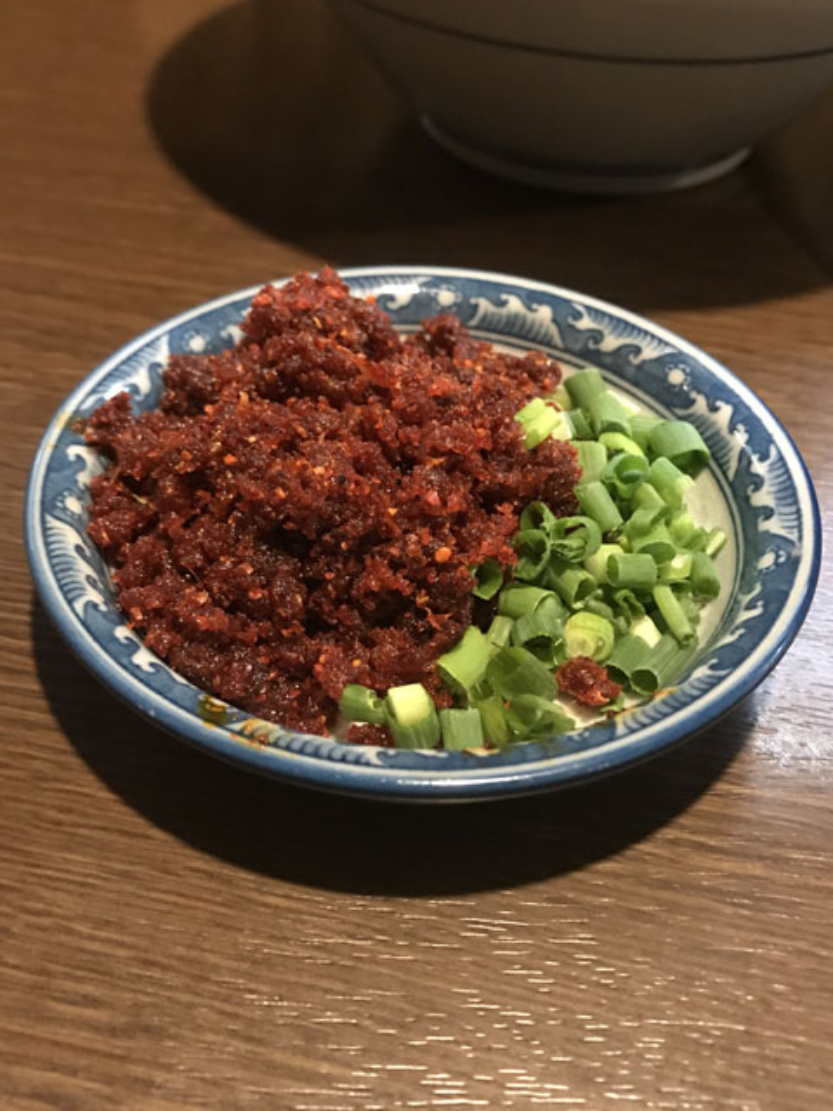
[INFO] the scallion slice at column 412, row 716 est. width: 0.3 inches
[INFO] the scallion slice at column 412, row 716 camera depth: 9.3 inches
